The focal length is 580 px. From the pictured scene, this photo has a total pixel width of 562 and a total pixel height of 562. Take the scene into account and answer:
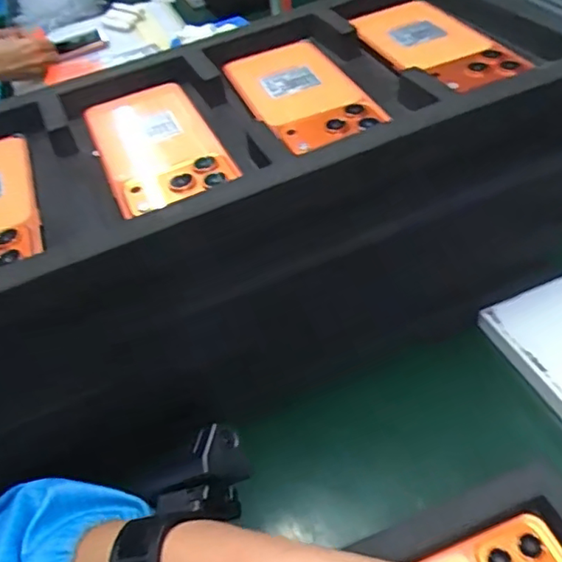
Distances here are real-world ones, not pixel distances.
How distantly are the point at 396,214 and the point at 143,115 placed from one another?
0.675 ft

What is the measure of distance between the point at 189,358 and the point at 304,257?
99 millimetres

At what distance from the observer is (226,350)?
380 millimetres

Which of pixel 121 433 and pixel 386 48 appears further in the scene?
pixel 386 48

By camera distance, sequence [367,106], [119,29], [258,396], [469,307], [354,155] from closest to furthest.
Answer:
[354,155]
[367,106]
[258,396]
[469,307]
[119,29]

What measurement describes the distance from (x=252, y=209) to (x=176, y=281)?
58 millimetres

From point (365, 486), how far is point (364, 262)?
0.185 m

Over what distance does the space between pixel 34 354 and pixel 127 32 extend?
36.99 inches

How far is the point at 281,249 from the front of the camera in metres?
0.339

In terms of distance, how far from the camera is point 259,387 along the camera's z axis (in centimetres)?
42.2

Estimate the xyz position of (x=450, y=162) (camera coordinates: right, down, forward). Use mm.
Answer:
(104, -72, 353)

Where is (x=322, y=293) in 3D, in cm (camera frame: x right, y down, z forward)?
(2.7, 0.8, 37.9)

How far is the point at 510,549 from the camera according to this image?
331 mm

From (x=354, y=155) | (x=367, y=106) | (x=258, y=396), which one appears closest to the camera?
(x=354, y=155)

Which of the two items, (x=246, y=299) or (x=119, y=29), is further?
(x=119, y=29)

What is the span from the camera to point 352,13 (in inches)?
18.89

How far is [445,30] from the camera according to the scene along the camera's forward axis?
44.6 centimetres

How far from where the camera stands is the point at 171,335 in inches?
13.71

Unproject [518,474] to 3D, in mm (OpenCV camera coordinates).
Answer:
(143, 116, 347)

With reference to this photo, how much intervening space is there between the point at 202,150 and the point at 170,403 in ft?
0.559

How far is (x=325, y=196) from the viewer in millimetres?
330

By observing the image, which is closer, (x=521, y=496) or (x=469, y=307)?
(x=521, y=496)

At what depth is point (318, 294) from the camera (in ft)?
1.243
